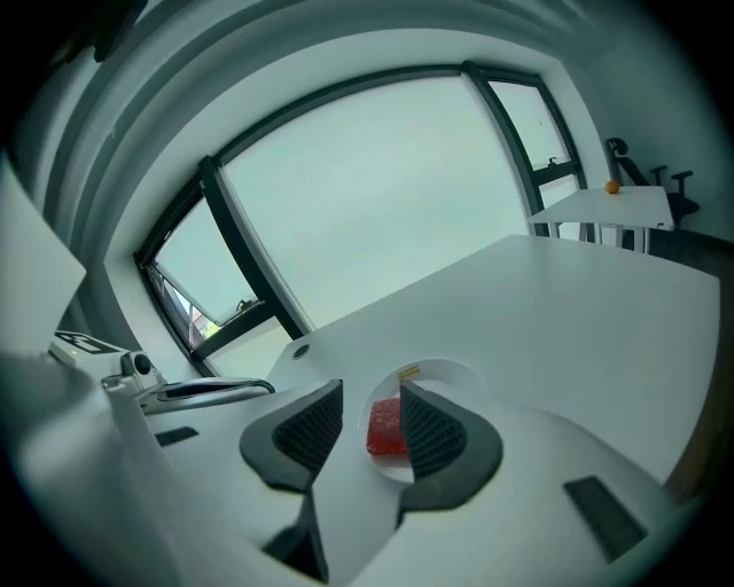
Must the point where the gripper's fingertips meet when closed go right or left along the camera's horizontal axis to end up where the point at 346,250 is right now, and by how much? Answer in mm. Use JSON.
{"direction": "left", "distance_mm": 68}

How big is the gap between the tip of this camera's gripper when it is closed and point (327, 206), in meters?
0.57

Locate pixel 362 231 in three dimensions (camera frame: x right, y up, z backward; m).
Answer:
(-0.017, 0.212, -0.571)

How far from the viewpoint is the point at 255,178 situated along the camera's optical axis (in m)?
0.50

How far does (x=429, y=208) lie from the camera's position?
0.54m

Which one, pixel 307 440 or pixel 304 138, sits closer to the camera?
pixel 307 440

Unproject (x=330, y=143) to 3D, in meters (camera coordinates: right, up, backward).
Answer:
(-0.123, 0.492, -0.459)

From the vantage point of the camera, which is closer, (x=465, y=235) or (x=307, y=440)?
(x=307, y=440)

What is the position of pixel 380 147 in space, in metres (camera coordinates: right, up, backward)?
(0.039, 0.474, -0.464)

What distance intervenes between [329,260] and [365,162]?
1.179ft

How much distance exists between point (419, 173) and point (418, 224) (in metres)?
0.17

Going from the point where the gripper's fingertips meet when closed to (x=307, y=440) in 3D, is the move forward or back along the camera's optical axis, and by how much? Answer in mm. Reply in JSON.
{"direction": "back", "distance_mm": 41}

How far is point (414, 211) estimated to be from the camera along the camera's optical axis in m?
0.54

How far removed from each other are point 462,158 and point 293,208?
2.027 feet

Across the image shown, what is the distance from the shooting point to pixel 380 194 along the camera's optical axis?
52.4cm

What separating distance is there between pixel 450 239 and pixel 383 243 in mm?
243

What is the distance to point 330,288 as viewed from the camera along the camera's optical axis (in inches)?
25.60

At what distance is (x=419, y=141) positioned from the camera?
1.479 ft

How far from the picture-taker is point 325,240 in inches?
23.00

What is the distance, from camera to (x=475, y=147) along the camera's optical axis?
44.3cm

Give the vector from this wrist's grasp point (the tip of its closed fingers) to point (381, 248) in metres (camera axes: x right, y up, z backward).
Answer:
(0.053, 0.209, -0.486)

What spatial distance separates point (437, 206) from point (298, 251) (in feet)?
1.70

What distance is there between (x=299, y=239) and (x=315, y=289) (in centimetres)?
19.9

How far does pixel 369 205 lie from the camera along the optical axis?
53.9cm
